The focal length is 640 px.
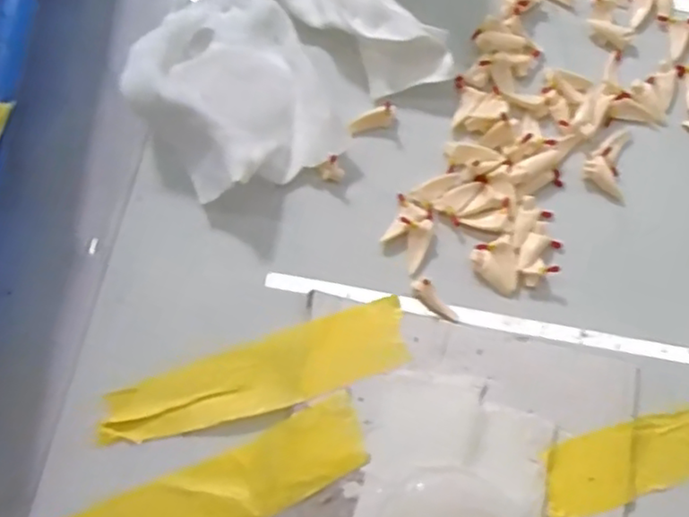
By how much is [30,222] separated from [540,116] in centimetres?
15.1

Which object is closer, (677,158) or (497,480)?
(497,480)

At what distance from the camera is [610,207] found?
0.629 ft

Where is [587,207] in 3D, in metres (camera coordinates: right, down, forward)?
(0.075, -0.016, 0.192)

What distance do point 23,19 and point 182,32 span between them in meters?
0.041

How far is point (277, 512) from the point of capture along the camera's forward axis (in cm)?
17.0

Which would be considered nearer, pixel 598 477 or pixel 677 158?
pixel 598 477

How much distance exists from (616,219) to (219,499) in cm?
13.9

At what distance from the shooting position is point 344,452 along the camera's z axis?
0.172 metres

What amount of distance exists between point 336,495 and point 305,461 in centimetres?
1.2

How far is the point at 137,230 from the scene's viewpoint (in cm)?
19.6

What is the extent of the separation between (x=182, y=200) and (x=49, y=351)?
5.4 cm

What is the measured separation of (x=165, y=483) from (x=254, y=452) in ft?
0.078

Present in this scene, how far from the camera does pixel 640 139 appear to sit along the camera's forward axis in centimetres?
19.7

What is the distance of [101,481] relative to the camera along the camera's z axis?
0.581ft

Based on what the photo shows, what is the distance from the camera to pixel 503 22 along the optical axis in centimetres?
20.5

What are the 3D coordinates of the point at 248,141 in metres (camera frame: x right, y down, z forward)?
(-0.026, -0.033, 0.185)

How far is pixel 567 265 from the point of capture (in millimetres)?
187

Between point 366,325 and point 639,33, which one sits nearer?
point 366,325

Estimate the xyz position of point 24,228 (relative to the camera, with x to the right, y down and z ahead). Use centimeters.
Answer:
(-8.3, -0.8, 18.0)

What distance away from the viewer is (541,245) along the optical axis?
0.610ft
